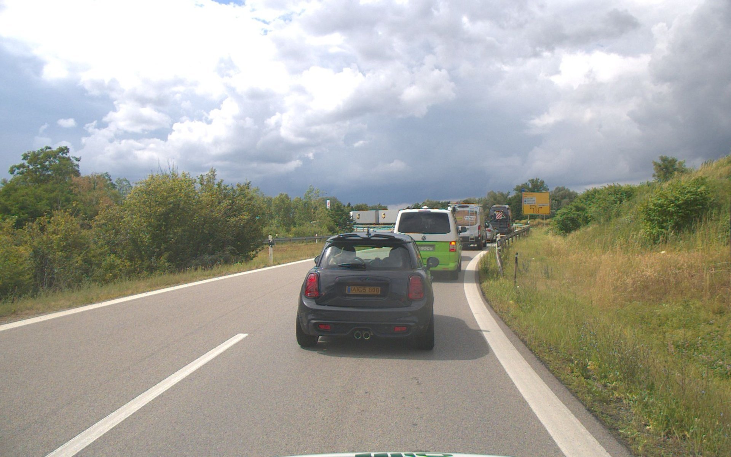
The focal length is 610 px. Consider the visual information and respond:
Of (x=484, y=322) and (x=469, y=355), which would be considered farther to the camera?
(x=484, y=322)

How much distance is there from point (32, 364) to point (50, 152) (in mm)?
74110

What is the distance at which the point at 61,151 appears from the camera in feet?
240

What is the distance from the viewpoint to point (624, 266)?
1535 centimetres

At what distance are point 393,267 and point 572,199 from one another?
72.7 m

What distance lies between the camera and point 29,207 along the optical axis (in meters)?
60.6

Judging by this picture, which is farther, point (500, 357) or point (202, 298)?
point (202, 298)

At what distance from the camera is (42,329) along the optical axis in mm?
9095

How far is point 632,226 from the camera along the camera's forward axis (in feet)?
95.3

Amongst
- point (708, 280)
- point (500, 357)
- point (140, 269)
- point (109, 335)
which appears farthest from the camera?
point (140, 269)

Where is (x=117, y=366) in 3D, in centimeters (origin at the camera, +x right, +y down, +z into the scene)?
(-274, 146, 663)

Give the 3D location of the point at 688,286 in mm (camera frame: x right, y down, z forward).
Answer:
(6156, 1139, 11925)

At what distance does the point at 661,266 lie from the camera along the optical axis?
1386 centimetres

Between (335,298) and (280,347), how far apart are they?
41.1 inches

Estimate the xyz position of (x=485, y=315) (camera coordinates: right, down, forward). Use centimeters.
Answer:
(198, 150, 1068)

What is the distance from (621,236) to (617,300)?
48.0 feet

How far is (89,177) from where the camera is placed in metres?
73.6

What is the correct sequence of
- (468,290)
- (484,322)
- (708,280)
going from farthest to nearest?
1. (468,290)
2. (708,280)
3. (484,322)

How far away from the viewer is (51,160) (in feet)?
235

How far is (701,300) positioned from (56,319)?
11199 mm

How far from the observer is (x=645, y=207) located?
2474 cm

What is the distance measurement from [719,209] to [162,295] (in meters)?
20.3

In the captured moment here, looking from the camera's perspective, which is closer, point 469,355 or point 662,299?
point 469,355
